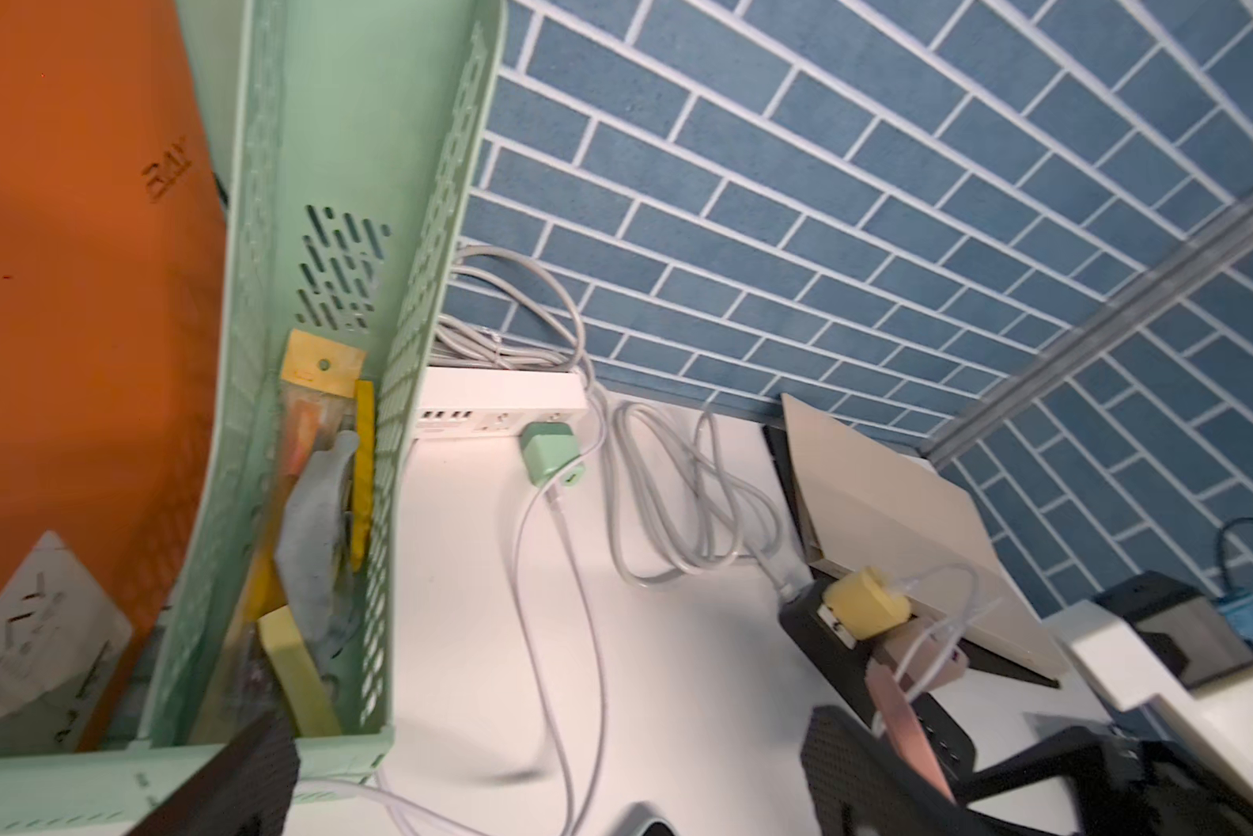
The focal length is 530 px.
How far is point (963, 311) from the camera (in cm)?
59.9
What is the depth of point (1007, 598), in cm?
57.9
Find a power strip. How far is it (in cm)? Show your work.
Location: (475, 403)
Opposite edges: (501, 369), (501, 435)
Span in the image = 435 - 369 = 66 px
True span ≈ 5.3 cm
Distance from the camera = focal length · true span / span in the image = 530 · 5.3 / 66 = 42.6 cm
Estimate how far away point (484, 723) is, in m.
0.307
